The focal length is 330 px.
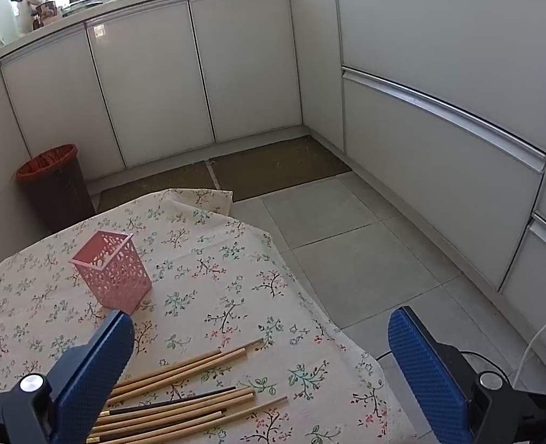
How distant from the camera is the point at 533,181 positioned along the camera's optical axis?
1.451ft

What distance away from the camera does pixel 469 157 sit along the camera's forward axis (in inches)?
23.38

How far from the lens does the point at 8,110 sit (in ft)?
3.100

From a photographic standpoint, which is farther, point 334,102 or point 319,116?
point 319,116

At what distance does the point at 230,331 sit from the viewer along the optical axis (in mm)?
414

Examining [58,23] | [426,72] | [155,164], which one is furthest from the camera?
[155,164]

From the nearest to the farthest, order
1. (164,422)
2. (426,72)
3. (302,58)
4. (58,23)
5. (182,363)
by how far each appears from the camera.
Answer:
(164,422) → (182,363) → (426,72) → (58,23) → (302,58)

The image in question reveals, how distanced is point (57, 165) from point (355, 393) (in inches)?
43.35

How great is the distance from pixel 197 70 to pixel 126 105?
1.029 feet

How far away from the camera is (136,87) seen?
1.144 metres

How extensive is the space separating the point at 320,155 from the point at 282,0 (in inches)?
26.79

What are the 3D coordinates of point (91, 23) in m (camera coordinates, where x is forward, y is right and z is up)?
(0.939, -0.671, 0.746)

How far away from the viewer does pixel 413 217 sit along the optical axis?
927 millimetres

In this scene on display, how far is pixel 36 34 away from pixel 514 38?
56.32 inches

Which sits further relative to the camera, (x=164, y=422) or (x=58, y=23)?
(x=58, y=23)

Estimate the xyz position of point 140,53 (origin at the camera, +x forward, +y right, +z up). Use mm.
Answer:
(1077, -503, 646)

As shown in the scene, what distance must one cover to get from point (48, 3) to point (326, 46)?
4.887ft

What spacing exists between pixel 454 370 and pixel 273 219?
979 millimetres

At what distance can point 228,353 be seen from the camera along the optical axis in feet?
1.257

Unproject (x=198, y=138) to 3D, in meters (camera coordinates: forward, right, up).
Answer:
(1.362, -0.317, 0.359)

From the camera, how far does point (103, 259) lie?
18.11 inches

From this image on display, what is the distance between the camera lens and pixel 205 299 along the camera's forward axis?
0.463 m

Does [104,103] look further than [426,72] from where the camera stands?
Yes
